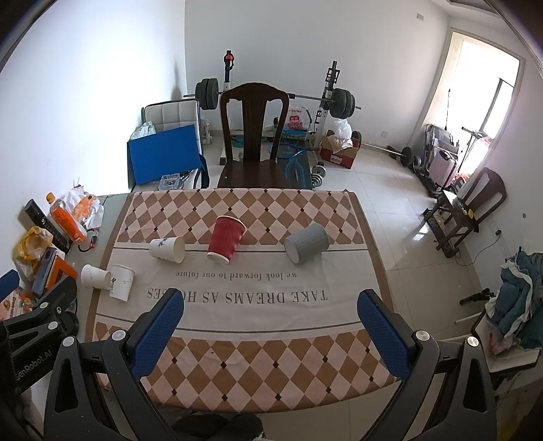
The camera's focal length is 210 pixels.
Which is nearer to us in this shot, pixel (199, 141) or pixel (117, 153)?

Looks like pixel (117, 153).

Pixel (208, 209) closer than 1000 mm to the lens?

yes

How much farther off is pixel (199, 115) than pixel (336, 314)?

The gap is 678 mm.

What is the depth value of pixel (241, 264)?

Approximately 571 mm.

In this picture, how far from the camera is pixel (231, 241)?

Close to 546 mm.

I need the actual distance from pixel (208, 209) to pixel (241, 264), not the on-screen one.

Around 232 mm.

